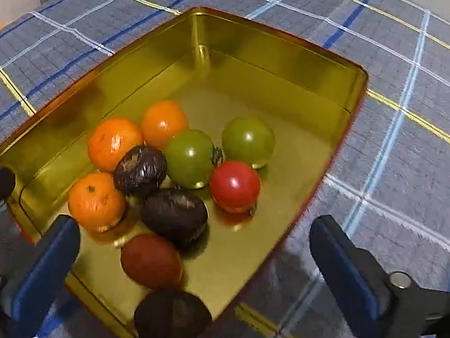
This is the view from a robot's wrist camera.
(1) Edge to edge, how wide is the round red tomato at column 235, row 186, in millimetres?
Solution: 31 millimetres.
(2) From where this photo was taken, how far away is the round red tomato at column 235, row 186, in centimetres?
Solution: 17.0 centimetres.
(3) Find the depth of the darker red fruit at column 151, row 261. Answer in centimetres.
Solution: 14.4 centimetres.
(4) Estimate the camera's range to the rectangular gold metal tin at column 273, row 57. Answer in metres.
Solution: 0.254 metres.
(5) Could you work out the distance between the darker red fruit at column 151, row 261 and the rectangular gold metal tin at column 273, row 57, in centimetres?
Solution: 19.8 centimetres.
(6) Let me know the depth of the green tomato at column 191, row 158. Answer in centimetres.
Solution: 17.9 centimetres.
